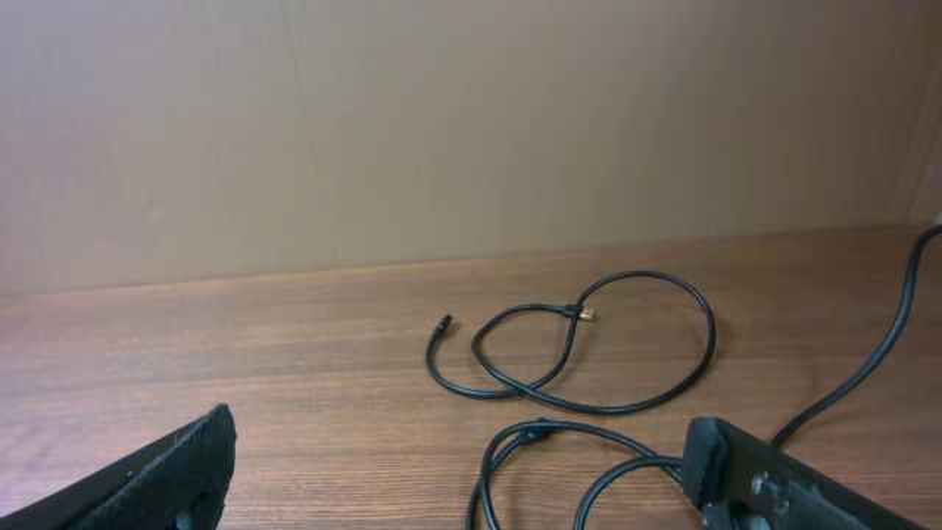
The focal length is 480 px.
Prompt: How much farther forward along the tool axis is the smaller curl at pixel x=545, y=427 than the fingertips? Reply in plain English.
Response: The smaller curl at pixel x=545, y=427: 19.0 cm.

Prompt: What's the lateral misalignment of the smaller curl at pixel x=545, y=427 relative to the jaws? Reply in plain English.
Response: Probably 5.5 cm right.

